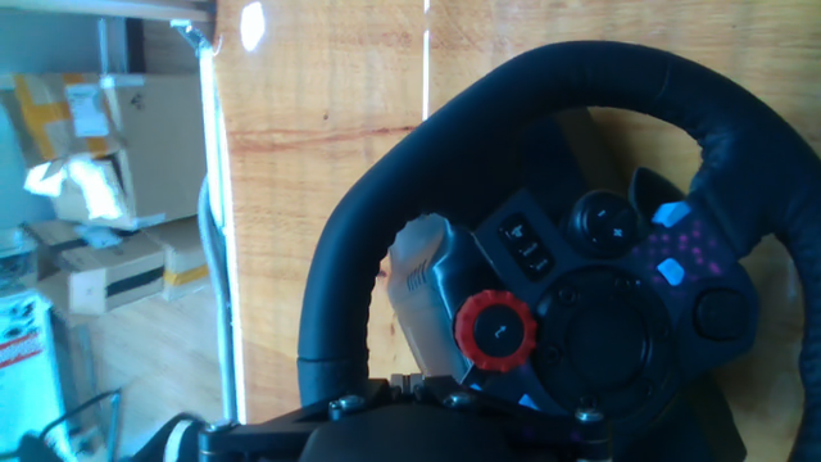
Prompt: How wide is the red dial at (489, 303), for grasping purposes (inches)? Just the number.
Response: 1.4

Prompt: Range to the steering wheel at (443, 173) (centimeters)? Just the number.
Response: 25.2

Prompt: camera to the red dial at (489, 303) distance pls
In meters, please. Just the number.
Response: 0.263

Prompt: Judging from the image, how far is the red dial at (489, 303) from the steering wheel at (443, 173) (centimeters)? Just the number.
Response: 6.3

